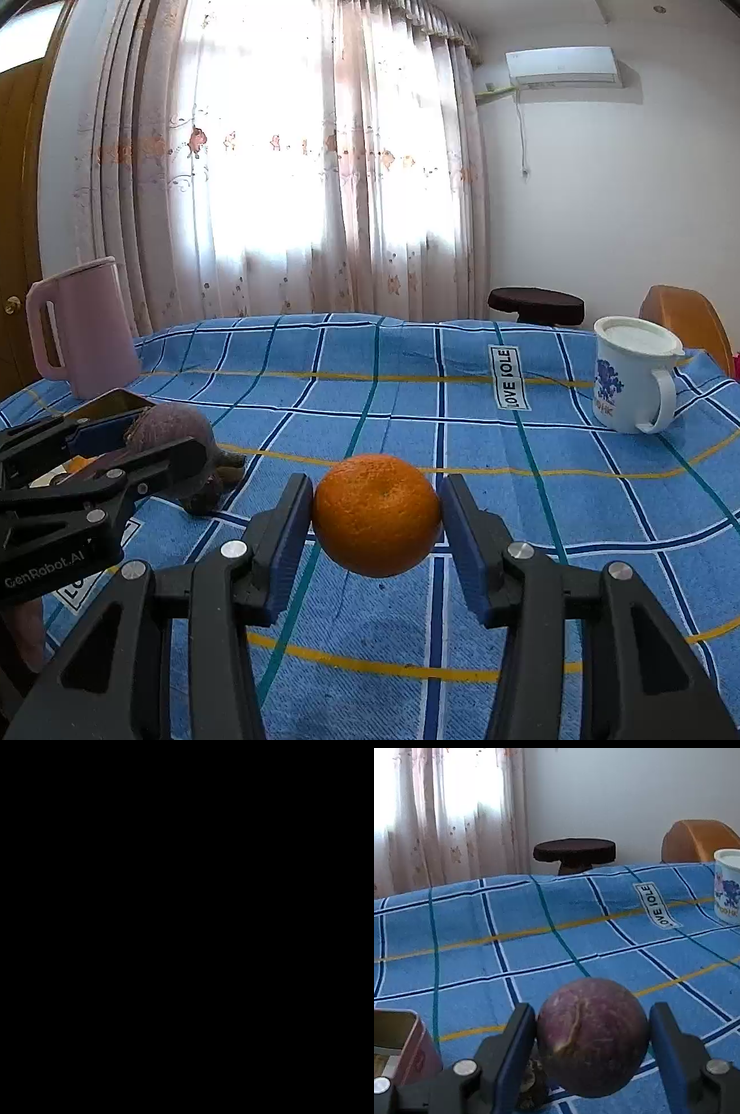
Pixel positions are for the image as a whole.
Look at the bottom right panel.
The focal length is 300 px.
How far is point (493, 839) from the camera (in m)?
1.974
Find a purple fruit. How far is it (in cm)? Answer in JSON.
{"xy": [593, 1037], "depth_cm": 9.7}
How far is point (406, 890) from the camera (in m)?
1.212
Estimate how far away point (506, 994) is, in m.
0.273
